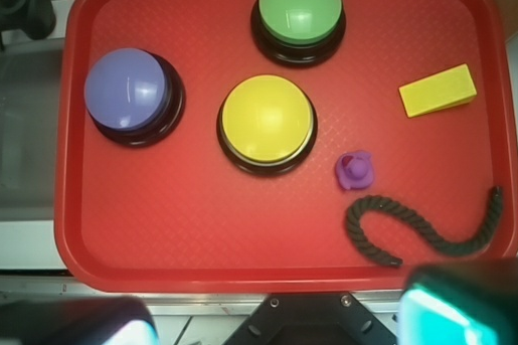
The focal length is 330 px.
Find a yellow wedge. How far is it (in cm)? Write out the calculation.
Position in the image: (439, 90)
Edges: (403, 105), (473, 80)
Span in pixels = √((473 − 403)² + (105 − 80)²) = 74 px
Real span ≈ 6.4 cm
Distance = focal length × real span / span in pixels = 330 × 6.4 / 74 = 28.5 cm
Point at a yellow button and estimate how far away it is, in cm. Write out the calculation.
Position in the image: (268, 119)
Edges: (233, 89), (301, 158)
Span in pixels = √((301 − 233)² + (158 − 89)²) = 97 px
Real span ≈ 7.9 cm
Distance = focal length × real span / span in pixels = 330 × 7.9 / 97 = 26.9 cm
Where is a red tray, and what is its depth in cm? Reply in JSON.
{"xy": [179, 243], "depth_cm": 29.1}
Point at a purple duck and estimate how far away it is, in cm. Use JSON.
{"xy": [354, 169], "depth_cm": 27.6}
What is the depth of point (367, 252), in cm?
29.0
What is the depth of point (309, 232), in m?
0.294
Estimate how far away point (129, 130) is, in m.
0.275
